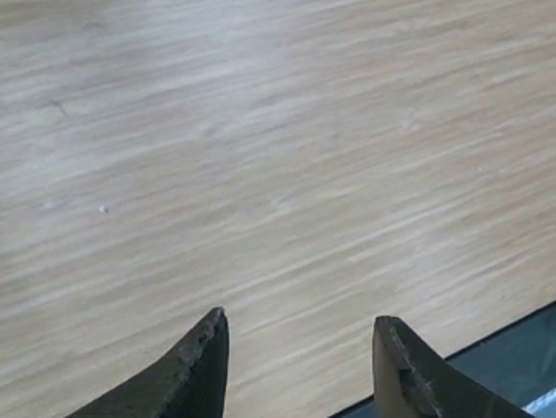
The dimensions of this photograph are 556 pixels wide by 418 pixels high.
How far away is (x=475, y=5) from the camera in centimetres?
29.8

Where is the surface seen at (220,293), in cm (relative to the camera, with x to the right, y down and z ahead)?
(-2.7, 4.1, 30.6)

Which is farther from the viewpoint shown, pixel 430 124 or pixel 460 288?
pixel 460 288

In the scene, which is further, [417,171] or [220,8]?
[417,171]

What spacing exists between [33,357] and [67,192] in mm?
77

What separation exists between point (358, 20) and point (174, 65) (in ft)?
0.27

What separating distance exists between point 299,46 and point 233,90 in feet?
0.11

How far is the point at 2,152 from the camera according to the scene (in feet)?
0.75

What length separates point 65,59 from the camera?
0.22m

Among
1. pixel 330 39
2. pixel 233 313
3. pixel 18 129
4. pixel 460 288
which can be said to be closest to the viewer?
pixel 18 129

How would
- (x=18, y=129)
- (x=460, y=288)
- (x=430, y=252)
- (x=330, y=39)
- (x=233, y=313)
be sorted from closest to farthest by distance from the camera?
1. (x=18, y=129)
2. (x=330, y=39)
3. (x=233, y=313)
4. (x=430, y=252)
5. (x=460, y=288)

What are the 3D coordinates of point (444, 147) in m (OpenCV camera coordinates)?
(0.088, -0.032, 0.333)

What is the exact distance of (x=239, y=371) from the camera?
339 millimetres

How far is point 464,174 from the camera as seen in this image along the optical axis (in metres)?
0.35

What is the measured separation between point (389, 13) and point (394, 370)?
209mm

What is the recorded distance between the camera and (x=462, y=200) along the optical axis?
36.1 cm

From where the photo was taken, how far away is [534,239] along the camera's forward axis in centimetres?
41.6

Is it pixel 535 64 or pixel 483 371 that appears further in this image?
pixel 483 371

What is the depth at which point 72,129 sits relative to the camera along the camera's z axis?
23.6cm

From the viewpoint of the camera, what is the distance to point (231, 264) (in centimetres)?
30.2

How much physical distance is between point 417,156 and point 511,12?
84 millimetres

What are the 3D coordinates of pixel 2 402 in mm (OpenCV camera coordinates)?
(-118, 83, 276)
